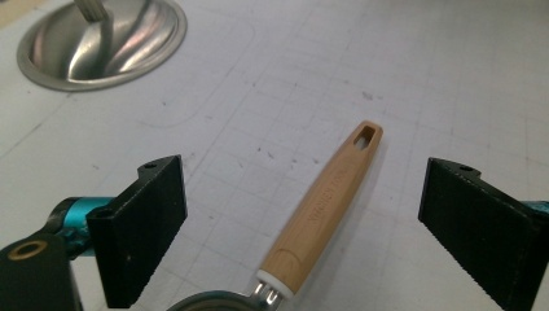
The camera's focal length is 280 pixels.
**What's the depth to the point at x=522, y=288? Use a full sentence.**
In camera coordinates, the point at x=522, y=288 has a depth of 6.2 centimetres.

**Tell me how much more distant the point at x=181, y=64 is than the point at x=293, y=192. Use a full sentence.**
Measured from the camera, the point at x=181, y=64 sits behind the point at x=293, y=192 by 7.0 centimetres.

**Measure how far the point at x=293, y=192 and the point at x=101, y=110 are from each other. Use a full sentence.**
The estimated distance from the point at x=101, y=110 to the point at x=293, y=192 is 15.9 centimetres.

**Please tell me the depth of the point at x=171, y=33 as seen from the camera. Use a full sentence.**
The picture puts the point at x=171, y=33 at a depth of 25.9 centimetres.

